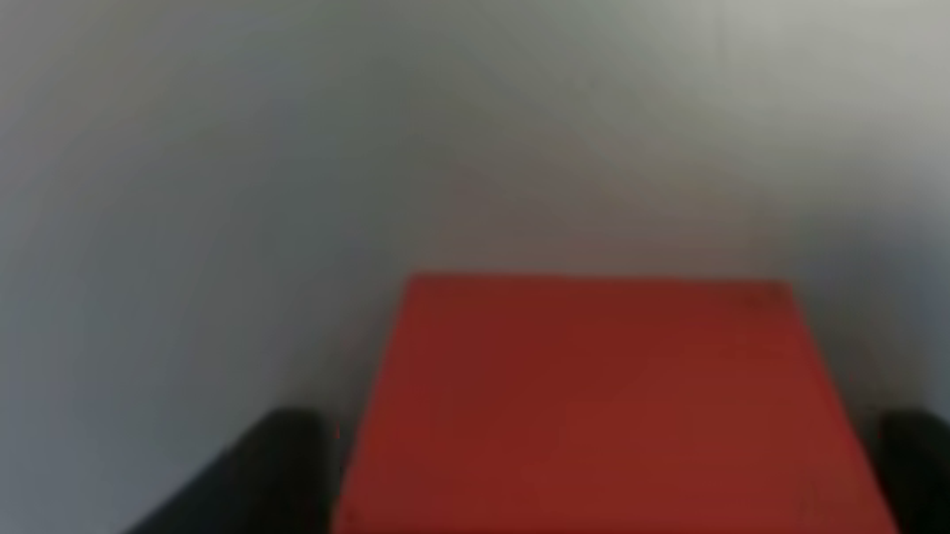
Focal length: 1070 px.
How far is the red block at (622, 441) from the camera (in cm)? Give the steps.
True size ~ 4.5 cm
Opposite edges: (358, 441), (857, 441)
Apparent size = 857 - 358 = 499 px
Distance from the camera = focal length * true size / apparent size = 1070 * 4.5 / 499 = 9.6 cm
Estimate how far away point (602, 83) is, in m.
0.111
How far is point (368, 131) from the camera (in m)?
0.112
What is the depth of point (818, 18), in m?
0.108
